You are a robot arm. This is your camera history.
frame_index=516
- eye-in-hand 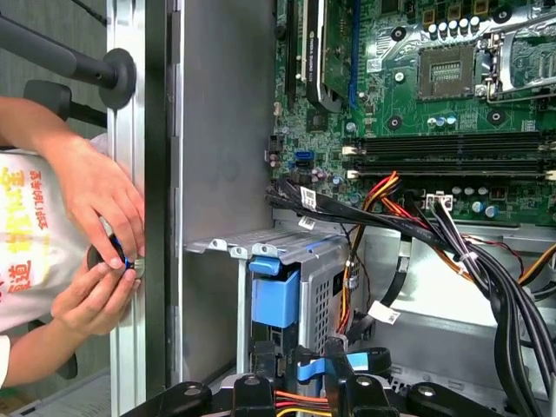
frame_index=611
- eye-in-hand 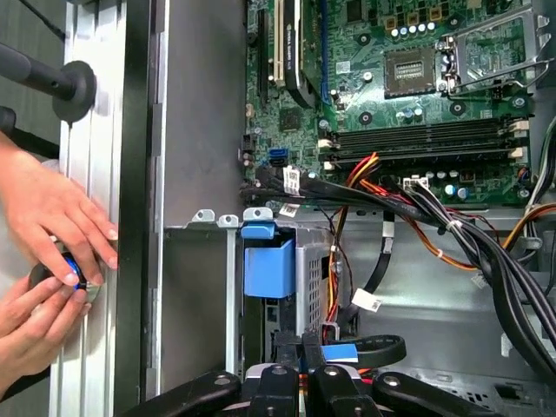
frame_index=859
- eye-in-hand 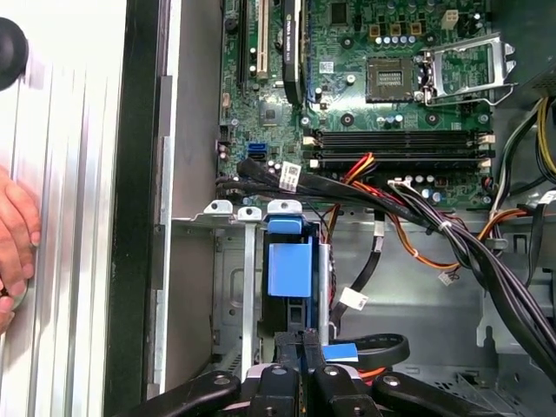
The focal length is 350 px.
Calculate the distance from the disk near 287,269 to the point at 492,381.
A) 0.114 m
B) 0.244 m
B

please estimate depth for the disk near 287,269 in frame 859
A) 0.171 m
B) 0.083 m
A

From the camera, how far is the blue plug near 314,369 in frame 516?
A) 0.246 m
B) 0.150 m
B

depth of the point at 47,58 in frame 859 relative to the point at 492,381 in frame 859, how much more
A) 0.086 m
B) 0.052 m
A

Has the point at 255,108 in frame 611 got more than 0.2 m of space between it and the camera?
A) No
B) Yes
B

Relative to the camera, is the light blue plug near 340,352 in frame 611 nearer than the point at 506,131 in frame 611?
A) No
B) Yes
B

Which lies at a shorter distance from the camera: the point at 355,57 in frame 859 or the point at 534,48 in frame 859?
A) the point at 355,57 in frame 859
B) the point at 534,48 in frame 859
B

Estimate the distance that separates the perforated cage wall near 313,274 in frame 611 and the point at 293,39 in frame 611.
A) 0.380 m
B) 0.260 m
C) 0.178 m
C

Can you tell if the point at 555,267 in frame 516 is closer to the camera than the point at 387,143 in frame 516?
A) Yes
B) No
A

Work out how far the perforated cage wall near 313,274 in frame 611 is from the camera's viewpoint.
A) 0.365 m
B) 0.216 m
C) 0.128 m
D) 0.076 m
B

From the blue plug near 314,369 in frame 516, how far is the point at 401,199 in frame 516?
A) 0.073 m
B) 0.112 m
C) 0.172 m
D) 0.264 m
C

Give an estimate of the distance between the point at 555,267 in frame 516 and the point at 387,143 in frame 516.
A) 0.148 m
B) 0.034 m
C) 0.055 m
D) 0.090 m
A

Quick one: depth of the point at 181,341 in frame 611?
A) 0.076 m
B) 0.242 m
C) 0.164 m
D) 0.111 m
B

